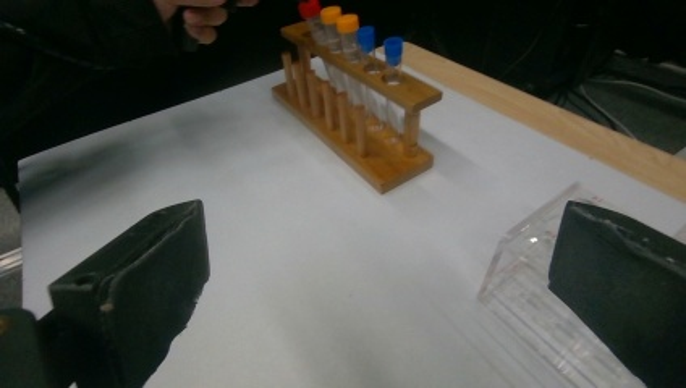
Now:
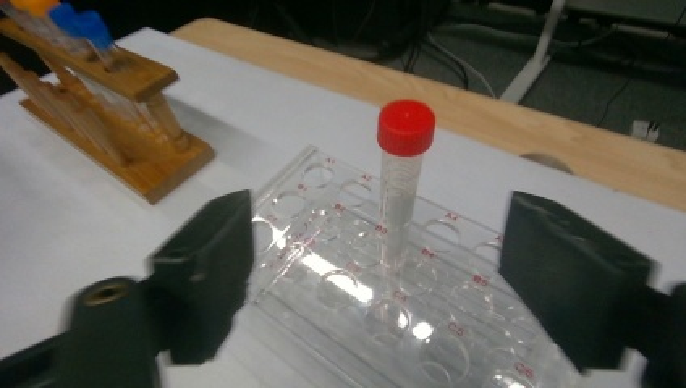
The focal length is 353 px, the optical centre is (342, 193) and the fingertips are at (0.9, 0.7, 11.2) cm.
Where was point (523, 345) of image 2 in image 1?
out of view
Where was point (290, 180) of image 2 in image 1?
[555, 209]
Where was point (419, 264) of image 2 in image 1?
out of view
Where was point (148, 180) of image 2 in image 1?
[383, 173]
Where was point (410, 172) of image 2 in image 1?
out of view
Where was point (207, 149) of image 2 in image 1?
[431, 159]
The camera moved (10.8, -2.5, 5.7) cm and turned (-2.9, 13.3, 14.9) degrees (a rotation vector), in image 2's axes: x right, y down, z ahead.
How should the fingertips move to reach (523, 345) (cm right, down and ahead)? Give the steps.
In image 1: out of view, so can't triangulate
Depth ≈ 12.6 cm
Right of the camera = (x − centre x) × depth / focal length = (523 − 342) × 12.6 / 353 = 6.5 cm
Down from the camera = (y − centre y) × depth / focal length = (345 − 193) × 12.6 / 353 = 5.4 cm
Offset = (right, down, depth) − fingertips = (6.5, 5.4, 12.6) − (0.9, 0.7, 11.2) = (5.6, 4.7, 1.4) cm
Between the fingers? no
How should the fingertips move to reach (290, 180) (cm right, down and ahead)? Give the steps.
In image 1: (555, 209)
Lens distortion: small
Without the rotation = (555, 209) rotated by (2.9, -13.3, -14.9) degrees = (452, 151)
Shift in x = 452 − 290 = 162 px
Pixels from centre = 452 − 342 = 110 px
Depth = (focal length × move right − pixels from centre × move ahead) / shift = (353 × 10.8 − 110 × 5.7) / 162 = (3812.4 − 627) / 162 = 3185.4 / 162 = 19.7 cm
Right of the camera = (x − centre x) × depth / focal length = (290 − 342) × 19.7 / 353 = -2.9 cm
Down from the camera = (y − centre y) × depth / focal length = (180 − 193) × 19.7 / 353 = -0.7 cm
Offset = (right, down, depth) − fingertips = (-2.9, -0.7, 19.7) − (0.9, 0.7, 11.2) = (-3.8, -1.4, 8.5) cm
Between the fingers? no
